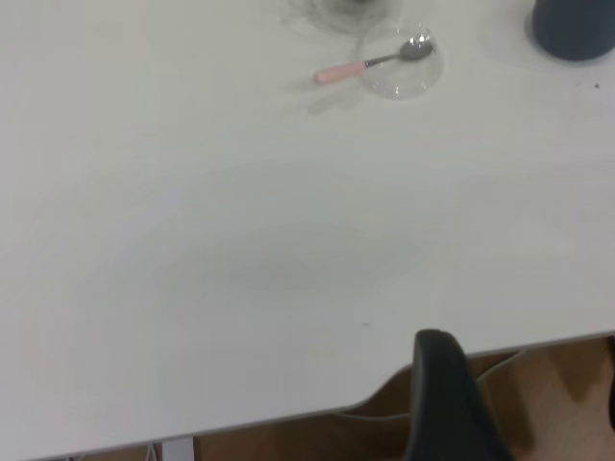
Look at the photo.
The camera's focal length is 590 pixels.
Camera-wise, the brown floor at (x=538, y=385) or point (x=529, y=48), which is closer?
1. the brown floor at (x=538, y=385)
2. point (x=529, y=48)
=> 2
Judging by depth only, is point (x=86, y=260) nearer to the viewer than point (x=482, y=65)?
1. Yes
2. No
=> 1
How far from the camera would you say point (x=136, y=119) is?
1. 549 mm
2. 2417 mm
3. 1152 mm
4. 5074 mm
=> 1
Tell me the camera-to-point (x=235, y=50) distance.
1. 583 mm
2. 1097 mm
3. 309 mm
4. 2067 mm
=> 1
